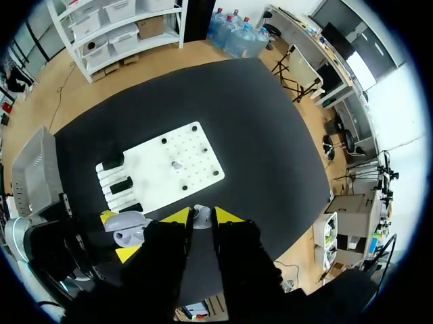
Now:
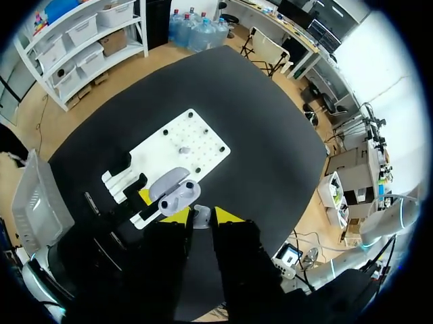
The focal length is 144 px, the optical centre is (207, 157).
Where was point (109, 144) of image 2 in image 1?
[110, 136]
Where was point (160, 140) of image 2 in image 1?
[157, 147]
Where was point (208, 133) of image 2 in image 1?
[207, 152]
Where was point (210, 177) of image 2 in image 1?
[197, 197]
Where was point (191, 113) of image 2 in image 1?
[195, 127]
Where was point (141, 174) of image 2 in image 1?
[129, 177]
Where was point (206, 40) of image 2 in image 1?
[244, 46]
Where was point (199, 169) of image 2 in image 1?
[186, 186]
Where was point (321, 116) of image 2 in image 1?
[339, 152]
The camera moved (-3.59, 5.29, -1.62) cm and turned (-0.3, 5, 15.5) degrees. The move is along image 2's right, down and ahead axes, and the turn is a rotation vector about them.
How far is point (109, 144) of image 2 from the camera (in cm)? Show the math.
Match in image 1: (110, 136)
Lens distortion: too large to triangulate
Depth by eye ~ 30.5 cm
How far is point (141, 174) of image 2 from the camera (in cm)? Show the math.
Match in image 1: (129, 177)
Lens distortion: too large to triangulate
Depth by eye ~ 26.8 cm
